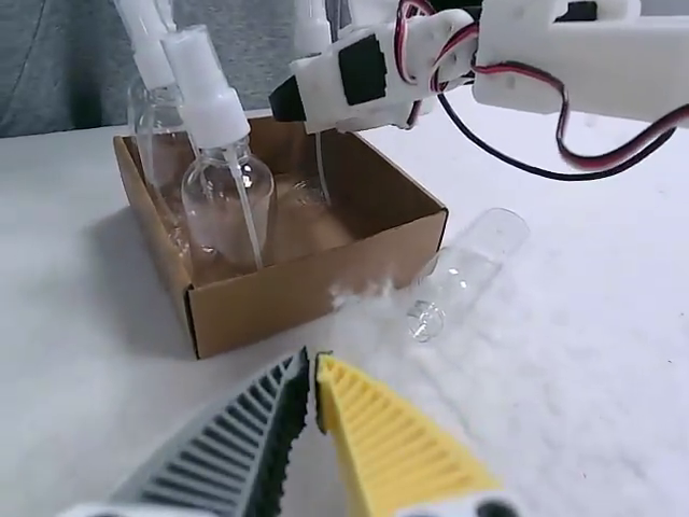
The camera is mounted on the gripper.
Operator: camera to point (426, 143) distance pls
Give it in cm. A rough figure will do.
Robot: 46cm
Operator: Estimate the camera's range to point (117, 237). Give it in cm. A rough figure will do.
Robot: 32cm
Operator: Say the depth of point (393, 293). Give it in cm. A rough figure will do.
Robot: 30cm
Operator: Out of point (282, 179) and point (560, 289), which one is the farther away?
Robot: point (282, 179)
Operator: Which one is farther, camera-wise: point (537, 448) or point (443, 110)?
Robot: point (443, 110)
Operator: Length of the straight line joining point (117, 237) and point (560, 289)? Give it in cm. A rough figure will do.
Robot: 29cm
